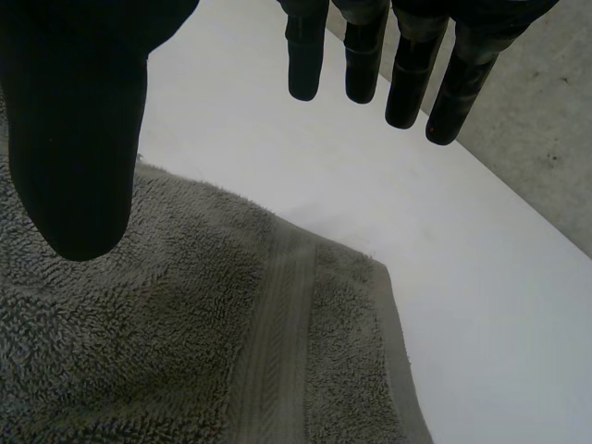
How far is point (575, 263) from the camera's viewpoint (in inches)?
20.84

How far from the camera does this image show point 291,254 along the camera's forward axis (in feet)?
0.900

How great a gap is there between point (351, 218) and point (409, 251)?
0.065 meters

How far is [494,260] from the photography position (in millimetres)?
416

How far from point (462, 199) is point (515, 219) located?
0.114 m

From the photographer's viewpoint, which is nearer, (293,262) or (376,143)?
(293,262)

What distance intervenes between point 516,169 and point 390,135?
10.12 inches

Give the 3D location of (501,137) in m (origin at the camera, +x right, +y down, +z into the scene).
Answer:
(0.357, -0.140, 0.618)

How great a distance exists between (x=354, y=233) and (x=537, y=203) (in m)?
0.447

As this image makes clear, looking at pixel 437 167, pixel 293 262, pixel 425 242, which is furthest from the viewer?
pixel 437 167

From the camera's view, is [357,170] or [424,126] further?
[424,126]

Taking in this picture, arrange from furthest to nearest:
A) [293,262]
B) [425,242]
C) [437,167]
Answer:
1. [437,167]
2. [425,242]
3. [293,262]

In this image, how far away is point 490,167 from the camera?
0.640m

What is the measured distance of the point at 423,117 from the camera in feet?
2.195

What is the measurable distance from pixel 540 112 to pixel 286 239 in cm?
52.7

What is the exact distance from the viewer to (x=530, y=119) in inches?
23.04

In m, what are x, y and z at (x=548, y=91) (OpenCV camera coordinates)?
(0.398, -0.199, 0.560)

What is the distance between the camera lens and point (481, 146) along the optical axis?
643mm

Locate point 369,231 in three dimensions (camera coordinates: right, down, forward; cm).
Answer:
(7.2, 1.2, 34.4)

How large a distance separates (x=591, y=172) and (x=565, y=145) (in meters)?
0.054

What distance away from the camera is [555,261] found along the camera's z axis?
0.499 metres

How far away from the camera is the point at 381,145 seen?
1.588ft

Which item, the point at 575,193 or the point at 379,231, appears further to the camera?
the point at 575,193
